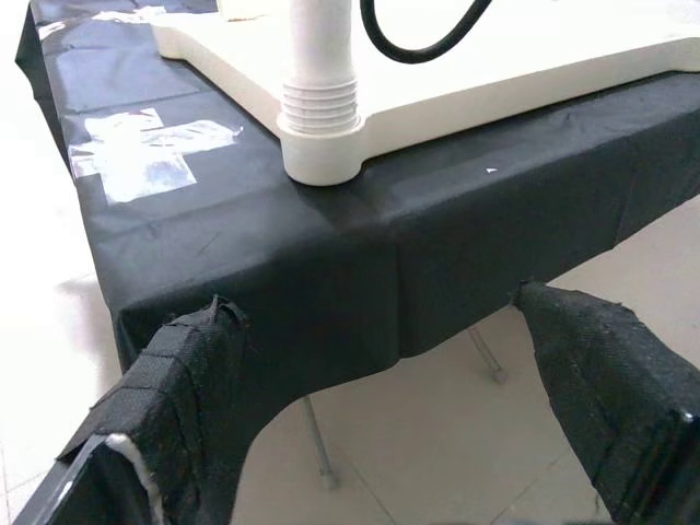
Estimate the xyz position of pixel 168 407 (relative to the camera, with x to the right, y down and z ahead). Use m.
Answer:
(-0.028, 0.022, 0.067)

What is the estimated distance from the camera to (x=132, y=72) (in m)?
0.424

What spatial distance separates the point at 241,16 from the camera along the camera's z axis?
1.561 feet

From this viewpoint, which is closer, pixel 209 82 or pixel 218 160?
pixel 218 160

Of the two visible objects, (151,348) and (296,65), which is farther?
(296,65)

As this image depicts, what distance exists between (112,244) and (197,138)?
0.400ft

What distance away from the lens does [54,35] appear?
0.519m

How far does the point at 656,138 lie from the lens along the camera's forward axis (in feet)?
1.183

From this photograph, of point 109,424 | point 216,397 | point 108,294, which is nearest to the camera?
point 109,424

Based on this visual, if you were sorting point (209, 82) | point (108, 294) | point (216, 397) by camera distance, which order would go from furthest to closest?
point (209, 82) → point (108, 294) → point (216, 397)

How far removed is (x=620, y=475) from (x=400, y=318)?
0.220 m

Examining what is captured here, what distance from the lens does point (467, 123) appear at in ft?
1.087

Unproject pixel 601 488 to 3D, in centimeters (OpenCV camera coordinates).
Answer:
(4.1, 3.8, 7.5)

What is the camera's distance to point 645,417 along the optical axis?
0.208 feet

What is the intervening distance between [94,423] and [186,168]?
250mm

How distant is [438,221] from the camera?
26.7 centimetres

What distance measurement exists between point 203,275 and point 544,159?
238mm

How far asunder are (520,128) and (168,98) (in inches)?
11.38

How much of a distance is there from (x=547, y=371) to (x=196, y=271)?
169mm

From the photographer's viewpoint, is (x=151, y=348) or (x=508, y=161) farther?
(x=508, y=161)

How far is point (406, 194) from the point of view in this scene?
10.65 inches

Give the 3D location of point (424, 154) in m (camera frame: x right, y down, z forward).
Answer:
(0.048, -0.075, 0.309)

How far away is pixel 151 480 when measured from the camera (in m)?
0.064
